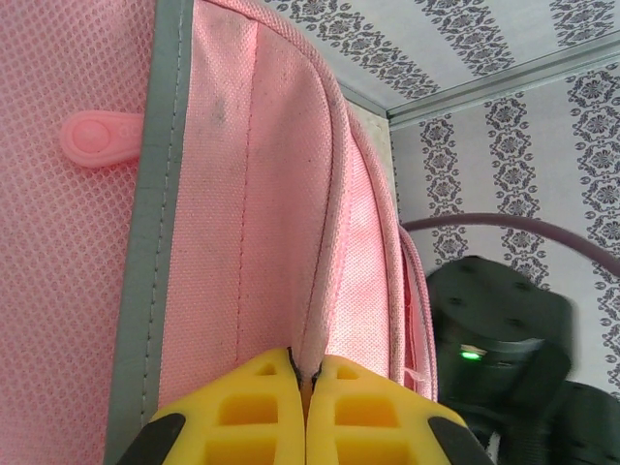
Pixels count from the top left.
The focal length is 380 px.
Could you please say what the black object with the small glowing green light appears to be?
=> Part of a robot, perhaps an arm joint
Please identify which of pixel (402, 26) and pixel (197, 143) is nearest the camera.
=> pixel (197, 143)
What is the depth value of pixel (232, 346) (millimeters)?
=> 101 mm
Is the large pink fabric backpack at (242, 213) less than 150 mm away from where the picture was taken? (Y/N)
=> Y
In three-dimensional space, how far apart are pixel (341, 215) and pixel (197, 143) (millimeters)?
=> 45 mm
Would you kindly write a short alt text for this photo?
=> Yellow gripper fingers at a pink item's piped edge
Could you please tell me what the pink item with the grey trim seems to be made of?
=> It seems to be made of woven fabric, with a mesh section on one side.
